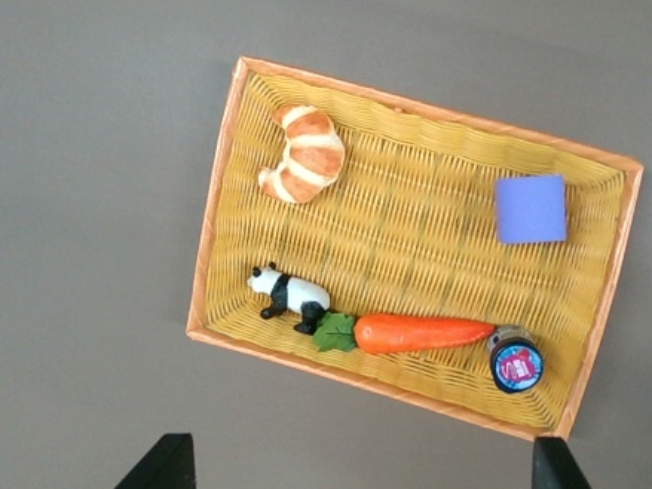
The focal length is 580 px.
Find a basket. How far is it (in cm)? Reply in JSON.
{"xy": [400, 240], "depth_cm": 61.0}
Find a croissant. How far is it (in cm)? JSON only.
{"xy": [314, 153], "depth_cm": 56.0}
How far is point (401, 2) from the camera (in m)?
0.59
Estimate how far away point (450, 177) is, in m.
0.60
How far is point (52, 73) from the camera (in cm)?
63.4
